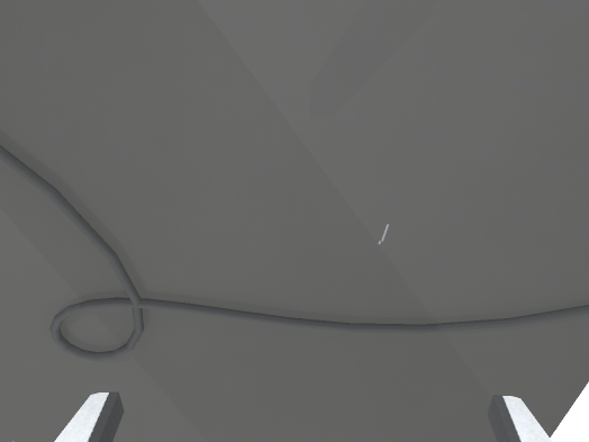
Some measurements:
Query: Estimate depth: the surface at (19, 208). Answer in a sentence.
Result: That's 6.1 inches.
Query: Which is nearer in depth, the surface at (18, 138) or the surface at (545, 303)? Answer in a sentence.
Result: The surface at (18, 138) is closest.
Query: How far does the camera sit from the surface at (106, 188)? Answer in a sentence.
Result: It's roughly 6.0 inches from the lens.
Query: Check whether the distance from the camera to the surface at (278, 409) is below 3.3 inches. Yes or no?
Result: No
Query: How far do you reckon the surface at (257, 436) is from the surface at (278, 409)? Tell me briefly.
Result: Around 0.8 inches, point to point.
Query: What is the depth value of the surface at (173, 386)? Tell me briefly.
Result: Approximately 7.7 inches.
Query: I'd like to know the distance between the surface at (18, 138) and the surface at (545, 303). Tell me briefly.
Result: Somewhere around 7.2 inches.
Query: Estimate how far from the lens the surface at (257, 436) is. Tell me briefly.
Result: Looks like 8.4 inches.
